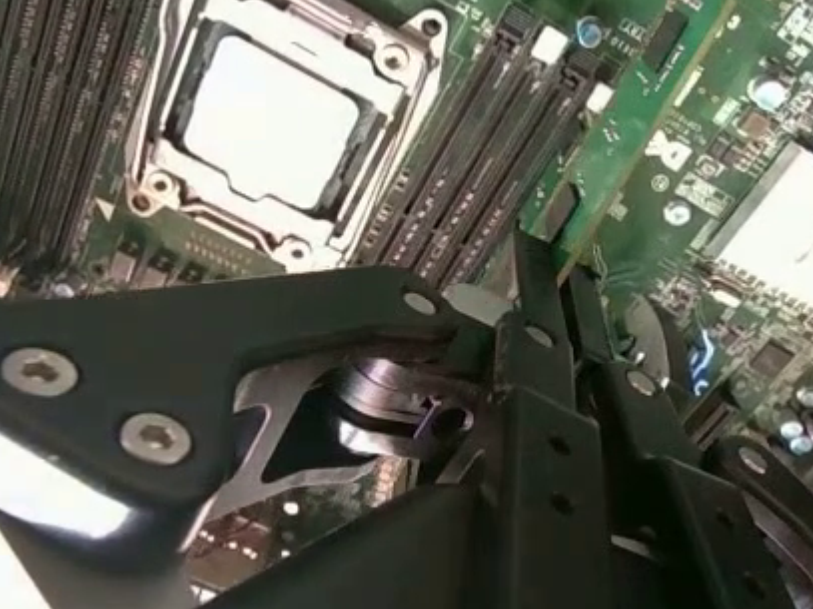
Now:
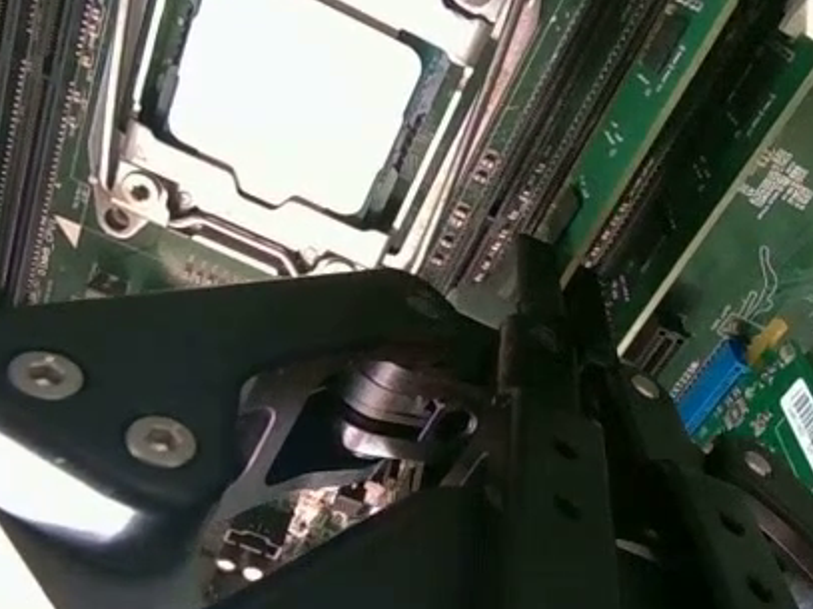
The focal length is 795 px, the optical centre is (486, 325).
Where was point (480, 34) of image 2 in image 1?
[398, 93]
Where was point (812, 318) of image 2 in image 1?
[630, 297]
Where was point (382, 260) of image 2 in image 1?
[329, 241]
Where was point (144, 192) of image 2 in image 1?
[163, 185]
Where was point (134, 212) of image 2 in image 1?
[154, 199]
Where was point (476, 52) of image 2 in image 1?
[395, 105]
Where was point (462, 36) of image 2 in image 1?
[386, 94]
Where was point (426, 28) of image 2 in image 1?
[362, 88]
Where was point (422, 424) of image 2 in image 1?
moved
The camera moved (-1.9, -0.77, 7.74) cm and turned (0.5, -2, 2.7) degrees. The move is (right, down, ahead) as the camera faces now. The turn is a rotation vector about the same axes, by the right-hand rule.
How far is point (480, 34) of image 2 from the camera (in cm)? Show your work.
In image 1: (398, 93)
Lens distortion: small
Corrected for the turn = (398, 93) rotated by (-0.5, 2, -2.7) degrees = (416, 105)
Shift in y = 105 - 34 = 71 px
Pixels from centre = 105 - 325 = -220 px
Depth = (focal length * move down - pixels from centre * move ahead) / shift = (795 * (-0.77) - (-220) * 7.74) / 71 = (-612.15 - (-1702.8)) / 71 = 1090.65 / 71 = 15.4 cm
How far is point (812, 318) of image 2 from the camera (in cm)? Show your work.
In image 1: (630, 297)
Lens distortion: small
Corrected for the turn = (630, 297) rotated by (-0.5, 2, -2.7) degrees = (657, 296)
Shift in x = 657 - 812 = -155 px
Pixels from centre = 657 - 486 = 171 px
Depth = (focal length * move right - pixels from centre * move ahead) / shift = (795 * (-1.9) - 171 * 7.74) / (-155) = (-1510.5 - 1323.54) / (-155) = -2834.04 / (-155) = 18.3 cm
